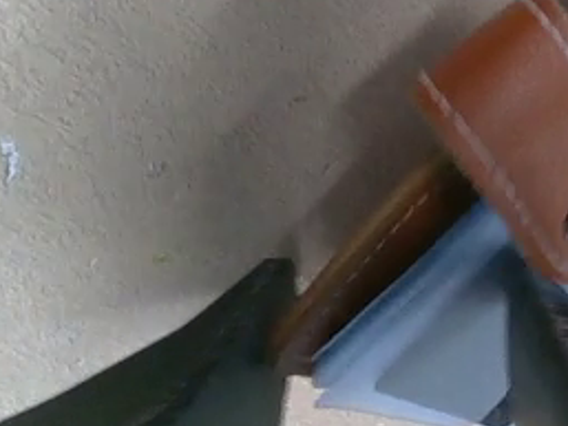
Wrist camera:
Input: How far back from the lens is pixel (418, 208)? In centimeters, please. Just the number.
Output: 13.3
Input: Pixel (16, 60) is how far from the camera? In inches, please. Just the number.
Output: 4.8
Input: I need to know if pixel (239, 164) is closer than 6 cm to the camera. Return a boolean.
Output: false
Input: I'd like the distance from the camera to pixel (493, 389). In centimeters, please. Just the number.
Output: 16.6
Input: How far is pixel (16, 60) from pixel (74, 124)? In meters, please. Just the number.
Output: 0.012
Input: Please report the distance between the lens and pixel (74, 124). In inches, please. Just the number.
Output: 5.1
